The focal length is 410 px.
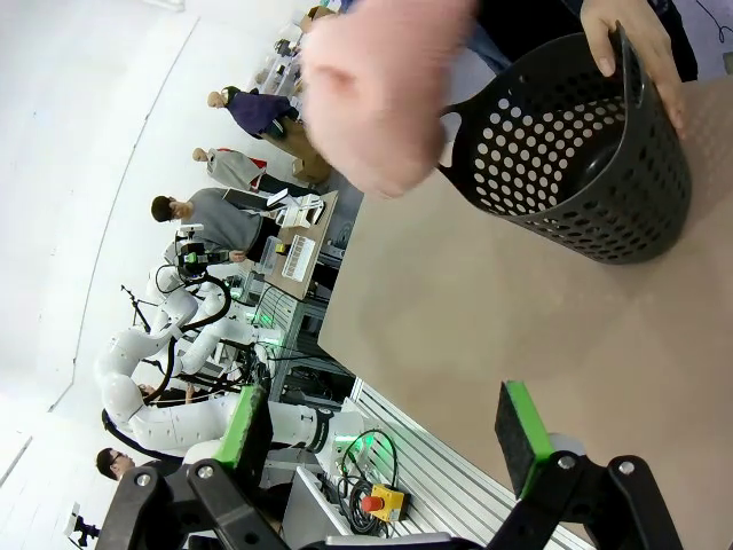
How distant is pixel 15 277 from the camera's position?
3.028m

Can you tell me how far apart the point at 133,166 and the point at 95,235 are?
0.764 meters

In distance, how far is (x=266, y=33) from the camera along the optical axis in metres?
3.788

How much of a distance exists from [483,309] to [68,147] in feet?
13.693

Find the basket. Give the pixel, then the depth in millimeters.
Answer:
(584, 160), 515 millimeters

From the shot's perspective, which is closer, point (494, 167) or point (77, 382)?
point (494, 167)

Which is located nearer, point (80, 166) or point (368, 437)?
point (368, 437)

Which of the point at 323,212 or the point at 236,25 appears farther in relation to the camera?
the point at 236,25

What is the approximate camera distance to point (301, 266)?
2.177 m

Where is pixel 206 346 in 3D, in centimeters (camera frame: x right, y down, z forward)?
(-84.5, 33.8, 203.9)

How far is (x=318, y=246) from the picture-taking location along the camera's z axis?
2093 millimetres

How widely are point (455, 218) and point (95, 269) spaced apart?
3.864 m

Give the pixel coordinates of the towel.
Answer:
[384,93]

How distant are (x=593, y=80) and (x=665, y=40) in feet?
0.431

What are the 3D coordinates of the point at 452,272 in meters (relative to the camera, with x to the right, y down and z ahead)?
(0.162, -0.019, 0.778)

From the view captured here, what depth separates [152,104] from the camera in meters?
3.436

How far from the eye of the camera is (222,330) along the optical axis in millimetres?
2170

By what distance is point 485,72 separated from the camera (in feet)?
8.308

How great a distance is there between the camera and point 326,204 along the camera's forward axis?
2.157m
